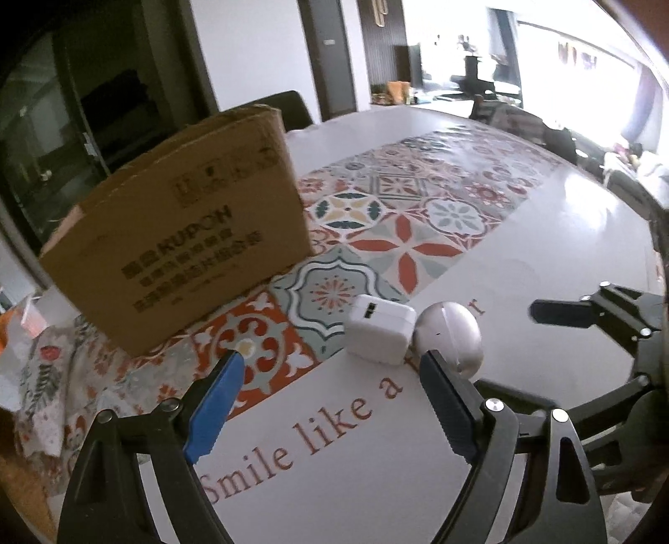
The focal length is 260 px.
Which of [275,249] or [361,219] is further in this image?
[361,219]

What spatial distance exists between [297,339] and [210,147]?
16.2 cm

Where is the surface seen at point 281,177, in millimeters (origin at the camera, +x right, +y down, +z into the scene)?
(-40, -86, 193)

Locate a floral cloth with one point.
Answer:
[46,368]

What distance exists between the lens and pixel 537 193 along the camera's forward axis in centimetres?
30.0

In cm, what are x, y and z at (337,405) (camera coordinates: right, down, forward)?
(0.4, 8.5, 16.6)

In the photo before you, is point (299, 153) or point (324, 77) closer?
point (299, 153)

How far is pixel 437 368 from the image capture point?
94 mm

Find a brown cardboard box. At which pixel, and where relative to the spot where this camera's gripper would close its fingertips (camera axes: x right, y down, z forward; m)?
(180, 226), offset (-0.113, -0.078, 0.036)

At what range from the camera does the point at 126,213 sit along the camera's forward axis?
0.433 feet

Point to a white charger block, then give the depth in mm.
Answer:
(381, 327), 152 mm

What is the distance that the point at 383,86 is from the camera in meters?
2.151

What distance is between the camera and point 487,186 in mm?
317

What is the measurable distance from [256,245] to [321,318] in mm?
87

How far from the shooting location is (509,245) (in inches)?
9.37

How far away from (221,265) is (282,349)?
9.0 cm

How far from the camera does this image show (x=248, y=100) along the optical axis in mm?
1098

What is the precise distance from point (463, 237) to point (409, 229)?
6.3 centimetres

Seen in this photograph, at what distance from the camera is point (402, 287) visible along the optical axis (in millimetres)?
225

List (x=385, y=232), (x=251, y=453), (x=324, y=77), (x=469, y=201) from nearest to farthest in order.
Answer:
(x=251, y=453), (x=385, y=232), (x=469, y=201), (x=324, y=77)

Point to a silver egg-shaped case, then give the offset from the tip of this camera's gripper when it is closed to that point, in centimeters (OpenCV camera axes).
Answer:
(450, 335), offset (8.0, -0.1, 2.6)
